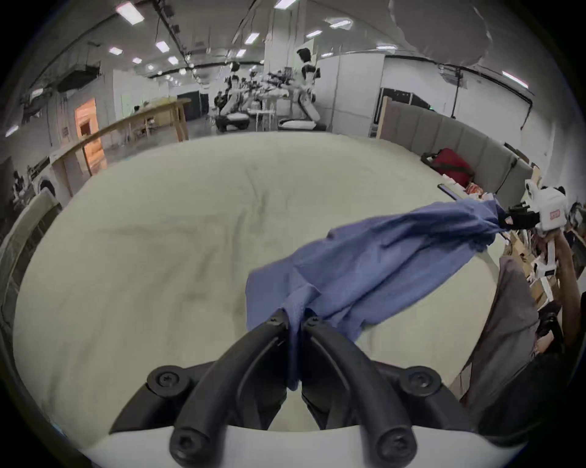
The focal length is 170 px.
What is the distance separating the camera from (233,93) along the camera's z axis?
253.0 centimetres

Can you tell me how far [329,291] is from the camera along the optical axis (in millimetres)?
154

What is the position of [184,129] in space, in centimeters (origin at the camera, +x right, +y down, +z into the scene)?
(-133.5, -129.2, 160.8)

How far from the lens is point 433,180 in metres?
0.57

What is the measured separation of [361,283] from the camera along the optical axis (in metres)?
0.16

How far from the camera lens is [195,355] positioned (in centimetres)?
11.3

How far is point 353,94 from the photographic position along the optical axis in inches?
88.60

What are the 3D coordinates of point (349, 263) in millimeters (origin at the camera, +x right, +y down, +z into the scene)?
(62, 32, 184)

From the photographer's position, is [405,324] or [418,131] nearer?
[405,324]

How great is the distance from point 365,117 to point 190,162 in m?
2.93

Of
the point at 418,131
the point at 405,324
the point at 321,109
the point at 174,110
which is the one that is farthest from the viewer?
the point at 321,109

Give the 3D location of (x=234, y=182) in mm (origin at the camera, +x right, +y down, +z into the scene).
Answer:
(-129, -114, 357)

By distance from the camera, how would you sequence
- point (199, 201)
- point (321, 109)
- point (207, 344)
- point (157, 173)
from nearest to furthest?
point (207, 344) → point (199, 201) → point (157, 173) → point (321, 109)

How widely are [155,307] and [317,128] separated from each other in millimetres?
2698

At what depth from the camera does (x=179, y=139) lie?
4.114 ft

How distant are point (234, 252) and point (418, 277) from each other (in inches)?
9.38

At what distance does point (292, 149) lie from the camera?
1.938 feet

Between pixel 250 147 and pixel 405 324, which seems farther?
pixel 250 147

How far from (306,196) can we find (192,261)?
0.765 ft

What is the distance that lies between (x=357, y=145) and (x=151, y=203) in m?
0.91

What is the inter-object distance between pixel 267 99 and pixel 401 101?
10.265 ft

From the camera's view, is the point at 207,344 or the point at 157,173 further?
the point at 157,173

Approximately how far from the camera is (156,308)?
0.452ft
